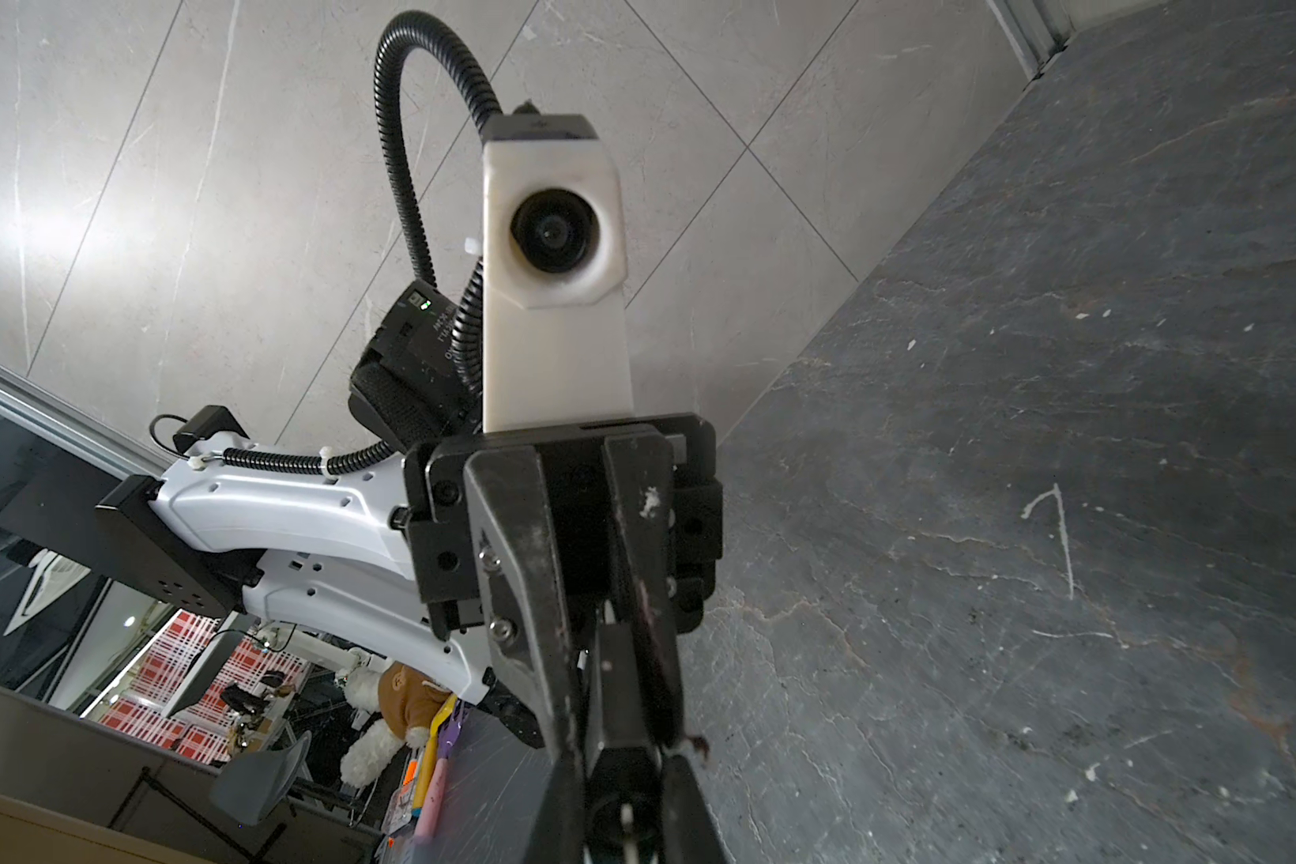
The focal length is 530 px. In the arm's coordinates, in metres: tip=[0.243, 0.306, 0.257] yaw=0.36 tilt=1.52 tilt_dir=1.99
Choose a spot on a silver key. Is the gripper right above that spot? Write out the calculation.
Silver key: pixel (634, 862)
Where the gripper would land: below the picture
Offset right in the picture ≈ 0.012 m
Offset up in the picture ≈ -0.019 m (measured in the arm's xy plane; from this camera angle, the point appears above the landing spot)
Picture right, in the arm's axes = (cos(yaw), sin(yaw)) = (cos(0.36), sin(0.36)) = (0.936, 0.352)
Picture up, in the arm's axes = (-sin(yaw), cos(yaw)) = (-0.352, 0.936)
Move = offset right × picture right + offset up × picture up = 0.012 × (0.936, 0.352) + (-0.019) × (-0.352, 0.936) = (0.018, -0.014) m
New position = tip + move = (0.243, 0.306) + (0.018, -0.014) = (0.261, 0.292) m
Distance to move = √(0.018² + (-0.014)²) = 0.023 m
Lined up (within 0.02 m)? 0.023 ≥ 0.02, so no
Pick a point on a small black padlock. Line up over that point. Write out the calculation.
Small black padlock: pixel (623, 771)
Where the gripper would land: below the picture
Offset right in the picture ≈ 0.010 m
Offset up in the picture ≈ -0.007 m (measured in the arm's xy plane; from this camera angle, the point appears above the landing spot)
Picture right, in the arm's axes = (cos(yaw), sin(yaw)) = (cos(0.36), sin(0.36)) = (0.936, 0.352)
Picture up, in the arm's axes = (-sin(yaw), cos(yaw)) = (-0.352, 0.936)
Move = offset right × picture right + offset up × picture up = 0.010 × (0.936, 0.352) + (-0.007) × (-0.352, 0.936) = (0.012, -0.003) m
New position = tip + move = (0.243, 0.306) + (0.012, -0.003) = (0.255, 0.303) m
Distance to move = √(0.012² + (-0.003)²) = 0.012 m
Lined up before moving (within 0.02 m)? 0.012 < 0.02, so yes
